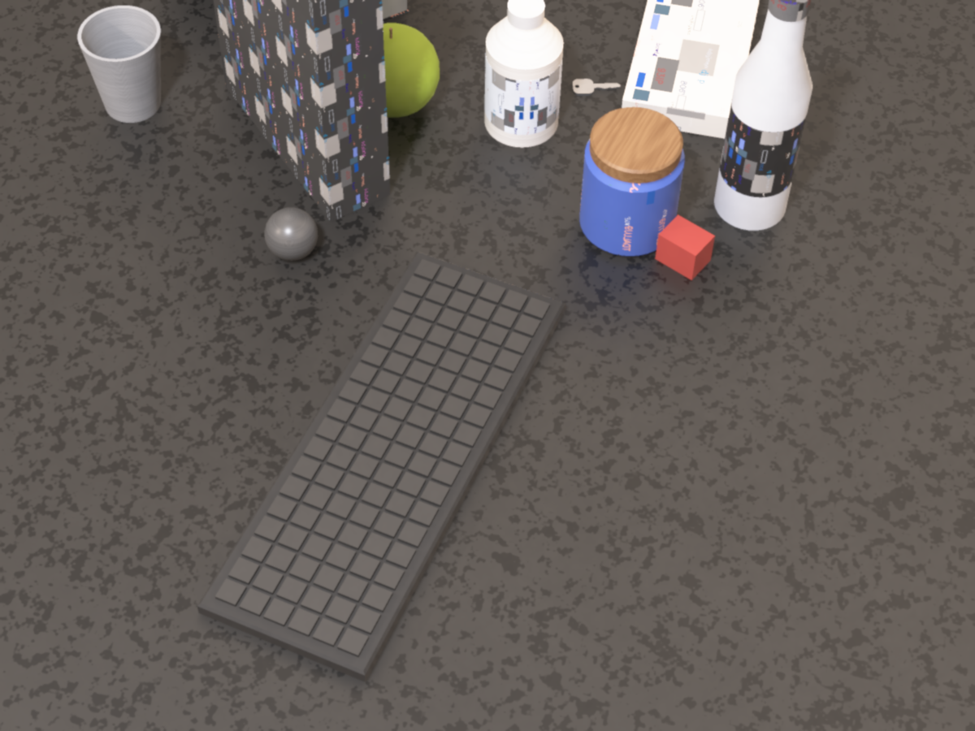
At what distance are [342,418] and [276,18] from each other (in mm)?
313

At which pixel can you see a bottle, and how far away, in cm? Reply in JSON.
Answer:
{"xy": [522, 75], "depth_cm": 145.5}

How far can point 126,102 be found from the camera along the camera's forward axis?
150.9 centimetres

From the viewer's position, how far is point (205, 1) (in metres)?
1.628

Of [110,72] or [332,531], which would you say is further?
[110,72]

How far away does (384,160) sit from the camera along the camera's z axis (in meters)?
1.449

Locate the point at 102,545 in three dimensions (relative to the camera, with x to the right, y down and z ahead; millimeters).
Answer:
(-277, 129, 1276)

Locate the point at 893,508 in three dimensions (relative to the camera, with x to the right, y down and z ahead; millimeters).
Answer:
(299, 105, 1306)

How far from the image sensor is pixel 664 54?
1.555 m

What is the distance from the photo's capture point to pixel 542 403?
4.457 feet

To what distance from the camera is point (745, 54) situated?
1.557 meters

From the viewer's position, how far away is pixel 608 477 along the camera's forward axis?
4.326 ft

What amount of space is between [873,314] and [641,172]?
223 mm

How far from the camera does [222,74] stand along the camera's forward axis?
1570 mm

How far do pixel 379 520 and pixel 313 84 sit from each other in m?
0.340

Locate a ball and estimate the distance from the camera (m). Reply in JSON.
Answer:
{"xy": [291, 234], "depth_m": 1.409}

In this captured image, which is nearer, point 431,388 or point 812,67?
point 431,388

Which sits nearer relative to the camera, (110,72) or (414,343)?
(414,343)

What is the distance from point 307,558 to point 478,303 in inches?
10.33
